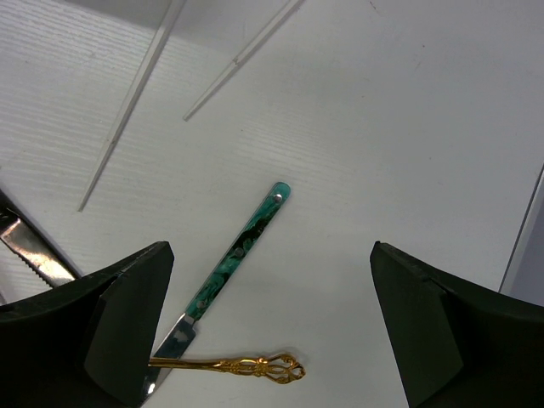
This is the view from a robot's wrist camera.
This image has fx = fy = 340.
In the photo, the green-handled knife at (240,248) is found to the left of the gripper.
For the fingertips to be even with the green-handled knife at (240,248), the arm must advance 4.7cm.
